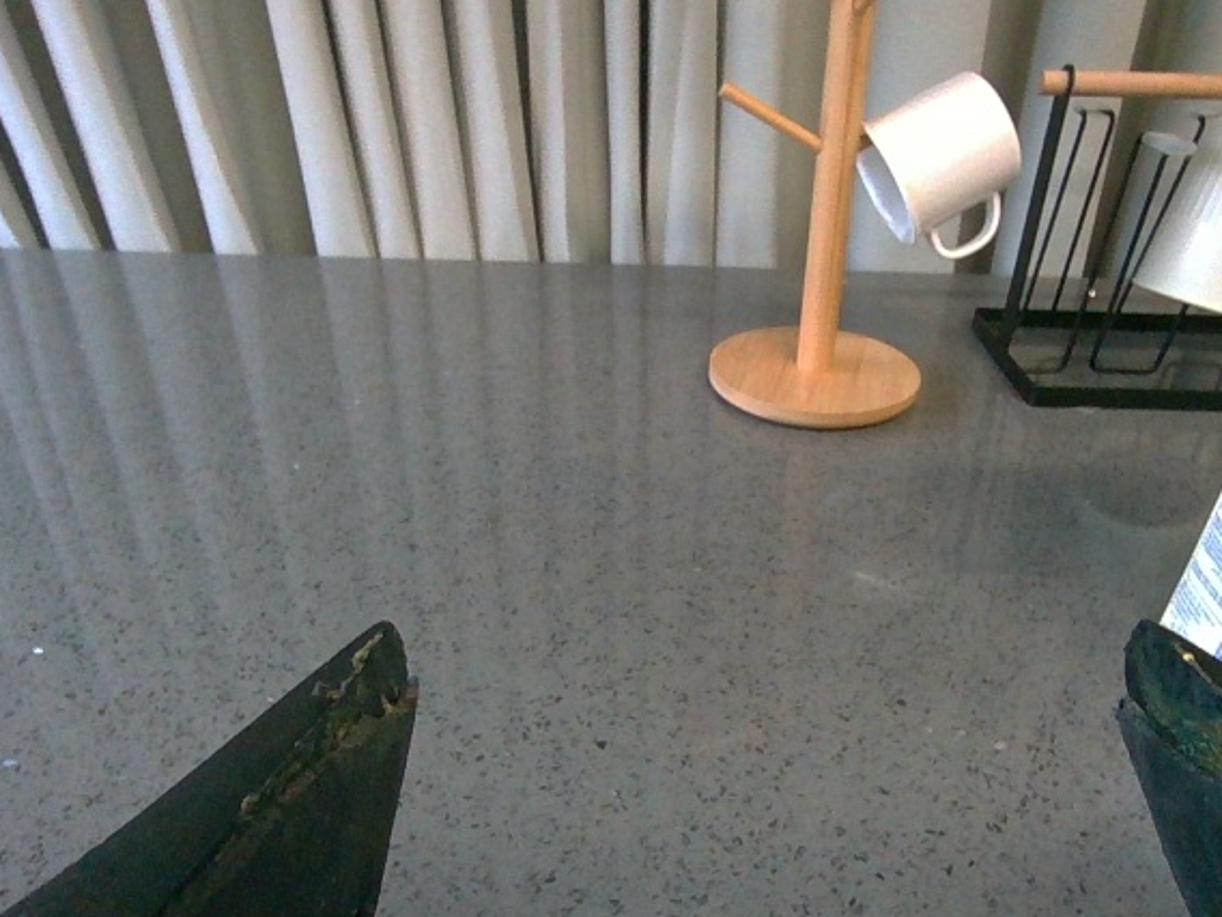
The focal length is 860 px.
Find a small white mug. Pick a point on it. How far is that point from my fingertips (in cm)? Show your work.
Where the fingertips would meet: pixel (748, 635), depth ≈ 10.2 cm
Small white mug: pixel (943, 151), depth ≈ 43.9 cm
Ahead = object depth − fingertip depth = 43.9 − 10.2 = 33.7 cm
Right of the fingertips ≈ 13.0 cm
Down from the fingertips ≈ -17.7 cm
Total distance = √(ahead² + right² + down²) = √(33.7² + 13.0² + (-17.7)²) = 40.2 cm
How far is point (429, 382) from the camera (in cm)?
52.9
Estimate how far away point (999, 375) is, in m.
0.555
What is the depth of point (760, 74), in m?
0.642
